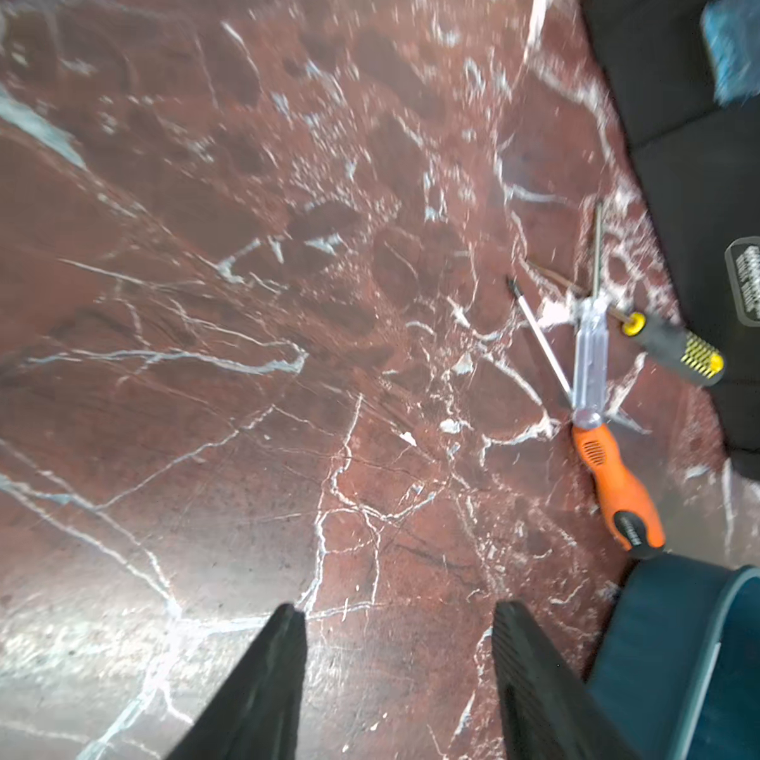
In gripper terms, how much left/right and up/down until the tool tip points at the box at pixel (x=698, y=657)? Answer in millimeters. 171 mm right and 154 mm down
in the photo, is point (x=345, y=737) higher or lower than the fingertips lower
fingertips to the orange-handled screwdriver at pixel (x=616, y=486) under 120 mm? no
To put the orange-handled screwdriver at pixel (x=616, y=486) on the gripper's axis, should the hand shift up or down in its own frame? down
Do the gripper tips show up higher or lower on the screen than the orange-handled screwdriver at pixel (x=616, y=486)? lower
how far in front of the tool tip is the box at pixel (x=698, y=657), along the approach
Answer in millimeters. 86 mm
